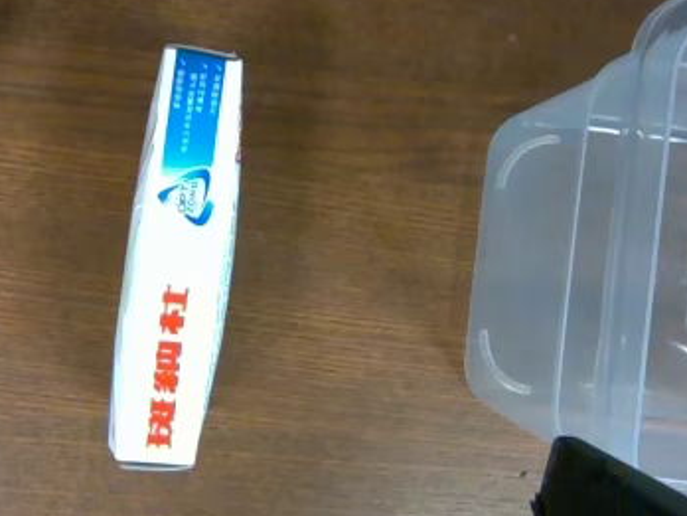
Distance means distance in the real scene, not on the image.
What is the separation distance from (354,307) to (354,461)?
2.29 inches

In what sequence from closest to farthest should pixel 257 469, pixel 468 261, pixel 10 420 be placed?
pixel 10 420
pixel 257 469
pixel 468 261

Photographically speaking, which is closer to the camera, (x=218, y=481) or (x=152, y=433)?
(x=152, y=433)

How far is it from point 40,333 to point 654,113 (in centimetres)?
19.6

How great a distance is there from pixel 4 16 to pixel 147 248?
0.11 meters

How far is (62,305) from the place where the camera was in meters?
0.22

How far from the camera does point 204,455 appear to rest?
0.760ft

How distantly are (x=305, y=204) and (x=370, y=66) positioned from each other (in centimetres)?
5.9

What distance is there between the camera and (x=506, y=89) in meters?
0.26

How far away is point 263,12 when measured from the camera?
0.24m

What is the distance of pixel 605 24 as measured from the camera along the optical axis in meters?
0.27

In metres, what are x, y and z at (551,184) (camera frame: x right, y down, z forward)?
(0.080, -0.029, 0.267)

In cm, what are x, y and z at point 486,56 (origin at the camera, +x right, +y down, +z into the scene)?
(5.4, -7.8, 26.0)

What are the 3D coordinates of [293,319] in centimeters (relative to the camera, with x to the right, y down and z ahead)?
(-1.9, 2.3, 24.0)

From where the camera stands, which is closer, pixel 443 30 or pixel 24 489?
pixel 24 489

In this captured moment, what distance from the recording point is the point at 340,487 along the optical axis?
0.805 ft

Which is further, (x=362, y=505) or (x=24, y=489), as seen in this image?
(x=362, y=505)

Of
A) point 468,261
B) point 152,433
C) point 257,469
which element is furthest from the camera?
point 468,261

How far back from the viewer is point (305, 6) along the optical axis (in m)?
0.24

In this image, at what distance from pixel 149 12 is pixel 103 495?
0.580ft

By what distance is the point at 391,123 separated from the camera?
0.819 feet

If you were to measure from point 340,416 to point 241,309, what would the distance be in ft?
0.18

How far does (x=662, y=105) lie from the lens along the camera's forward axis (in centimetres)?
15.8
